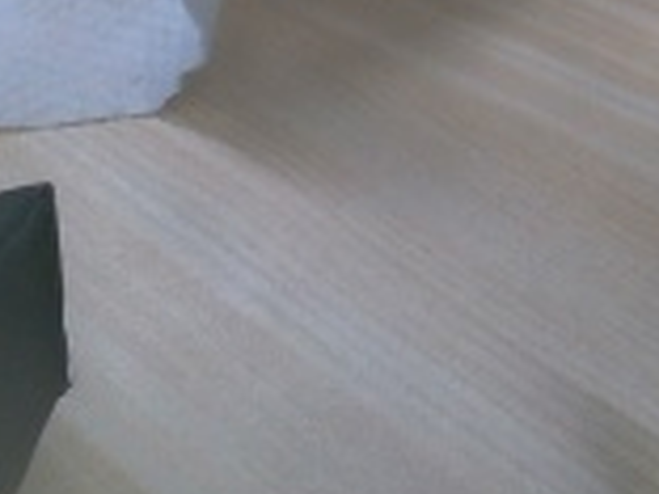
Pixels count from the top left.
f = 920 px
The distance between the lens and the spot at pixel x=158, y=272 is 0.142 m.
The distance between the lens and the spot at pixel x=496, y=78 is 0.158 m.
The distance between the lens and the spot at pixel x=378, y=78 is 0.160 m.
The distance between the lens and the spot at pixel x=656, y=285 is 0.137 m.
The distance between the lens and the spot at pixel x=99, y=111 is 0.158 m.
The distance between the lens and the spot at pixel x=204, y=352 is 0.135 m.
